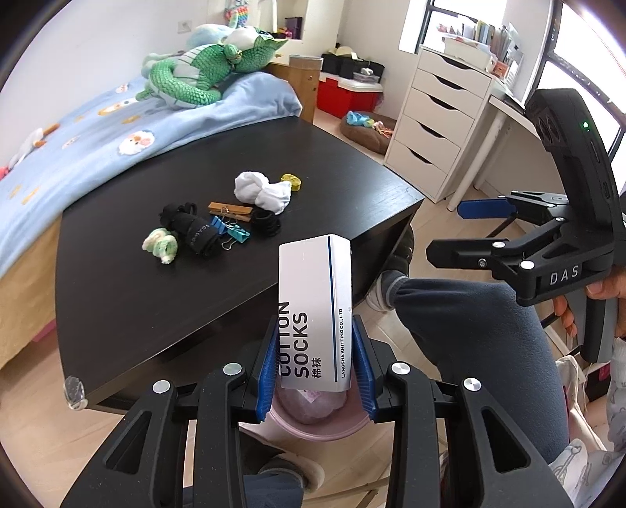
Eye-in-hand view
3D dist pixel 341,457 to pixel 357,410 ... 7.1 inches.
pixel 357,410 depth value ... 15.5 inches.
pixel 331,217 / pixel 202,299 distance ... 7.5 inches.
more distant: pixel 202,299 or pixel 341,457 ... Pixel 341,457.
extra depth of pixel 486,187 over pixel 331,217 ... 35.2 inches.
pixel 175,245 camera range ... 9.5 inches.
